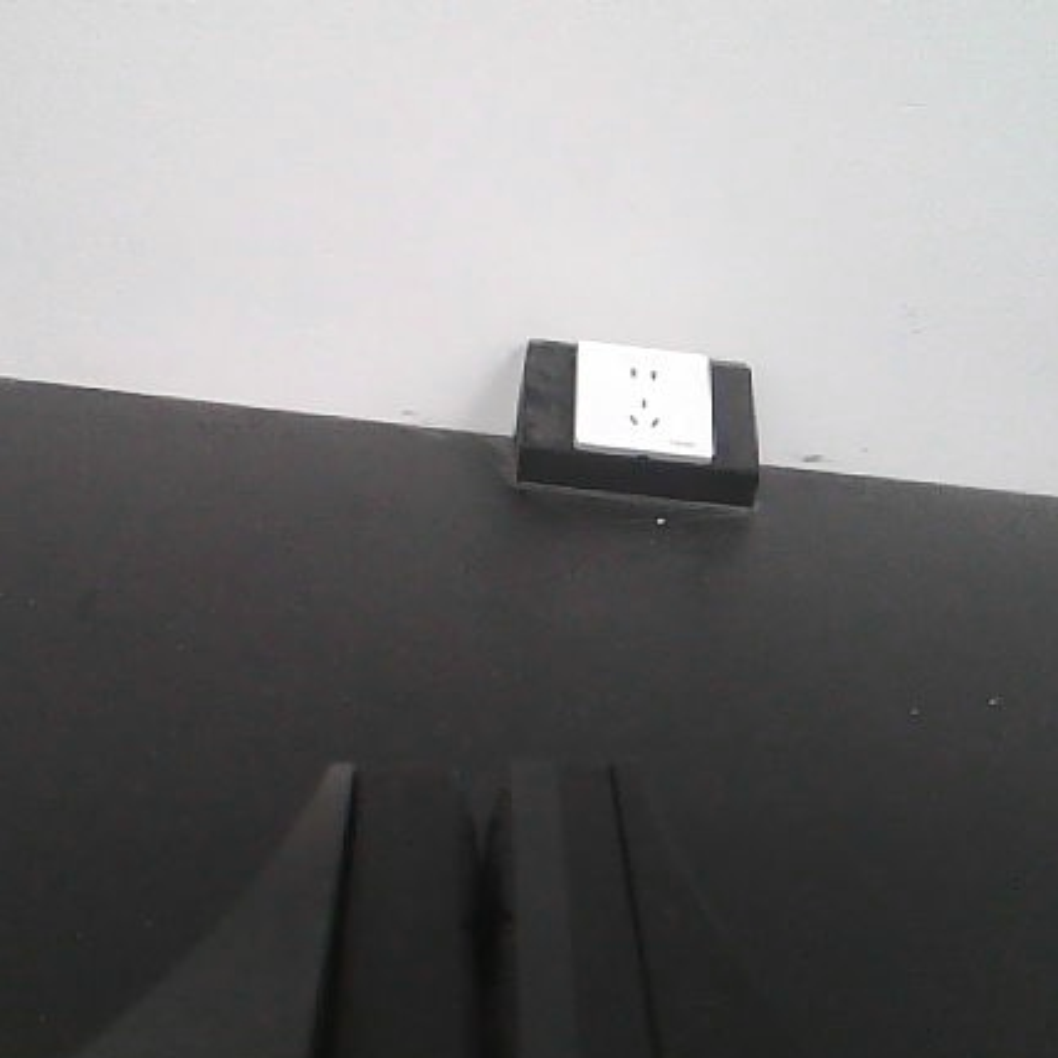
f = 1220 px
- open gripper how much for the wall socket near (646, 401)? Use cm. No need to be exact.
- About 9 centimeters across.
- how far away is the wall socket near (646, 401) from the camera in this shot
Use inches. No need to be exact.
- Roughly 30 inches.
